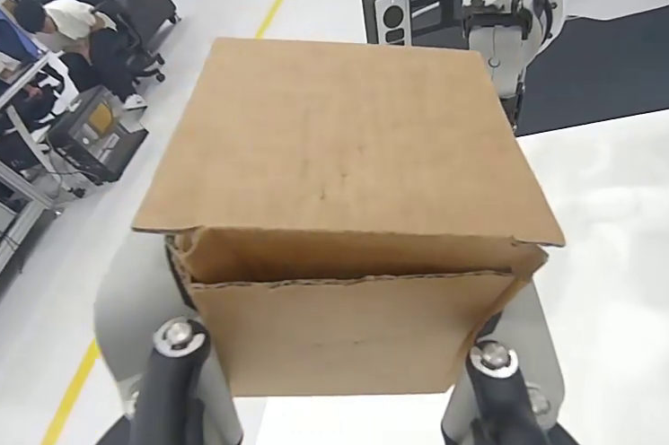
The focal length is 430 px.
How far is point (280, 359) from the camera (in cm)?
11.6
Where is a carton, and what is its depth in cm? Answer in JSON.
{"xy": [345, 156], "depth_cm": 9.4}
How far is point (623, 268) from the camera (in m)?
0.477
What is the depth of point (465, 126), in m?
0.103
